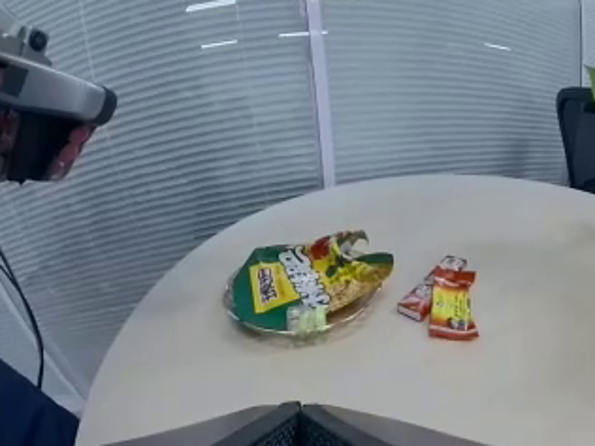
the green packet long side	16.0 cm.
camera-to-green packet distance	27.8 cm.
